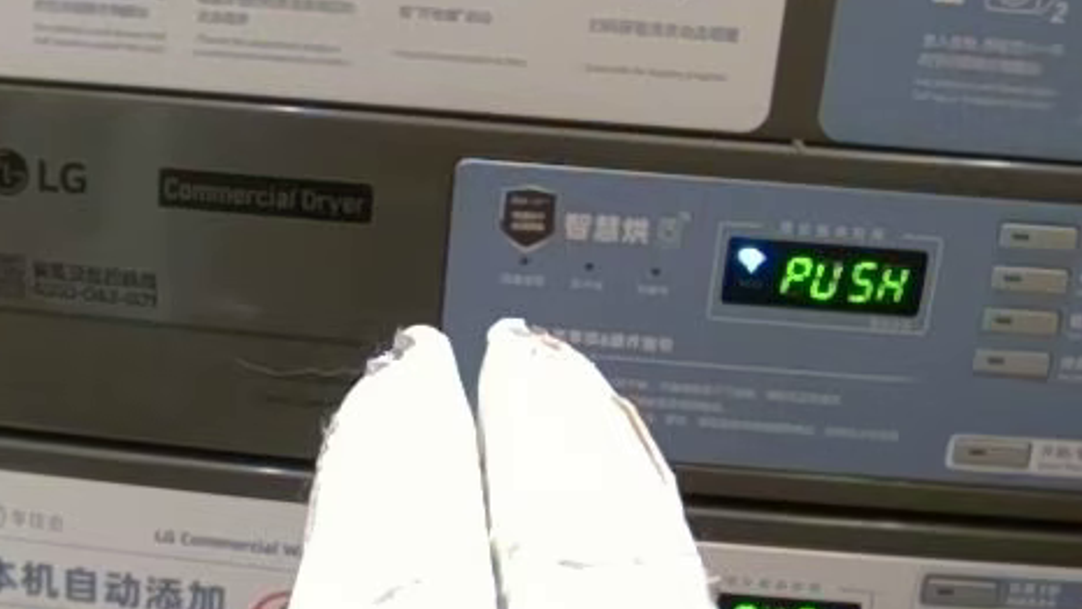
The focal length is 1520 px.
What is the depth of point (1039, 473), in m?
0.552
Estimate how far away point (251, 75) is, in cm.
52.6
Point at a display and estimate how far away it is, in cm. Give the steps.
Pixel: (778, 275)
Endpoints: (722, 269), (926, 286)
Apparent size = sqrt((926 - 722)^2 + (286 - 269)^2) = 205 px
True size: about 7.1 cm
Distance from the camera = focal length * true size / apparent size = 1520 * 7.1 / 205 = 52.6 cm
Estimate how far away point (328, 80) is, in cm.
52.3
